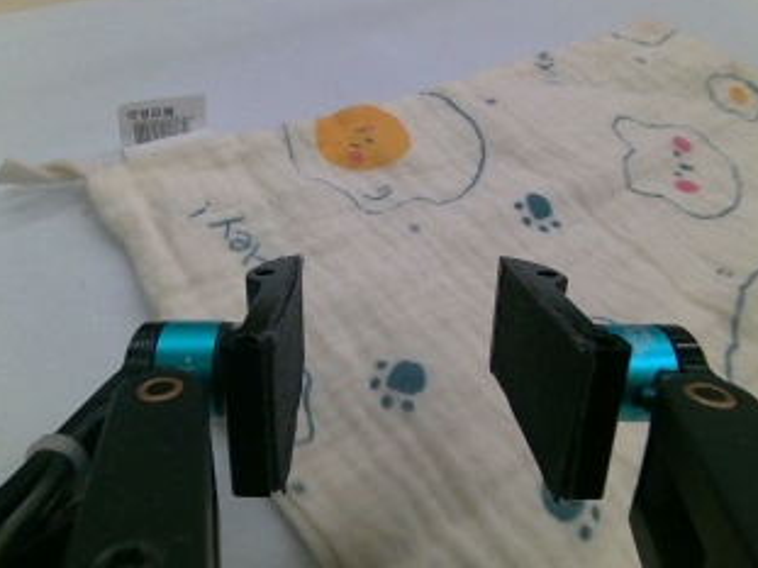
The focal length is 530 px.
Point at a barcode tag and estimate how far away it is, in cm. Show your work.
Pixel: (164, 118)
Opposite edges: (119, 126), (203, 112)
Span in the image = √((203 − 119)² + (126 − 112)²) = 85 px
Physical span ≈ 3.1 cm
Depth = focal length × physical span / span in the image = 530 × 3.1 / 85 = 19.3 cm
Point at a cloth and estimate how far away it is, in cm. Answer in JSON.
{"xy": [620, 162], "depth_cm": 21.1}
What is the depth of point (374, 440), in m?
0.133
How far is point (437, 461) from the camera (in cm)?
13.1
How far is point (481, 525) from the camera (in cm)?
12.3
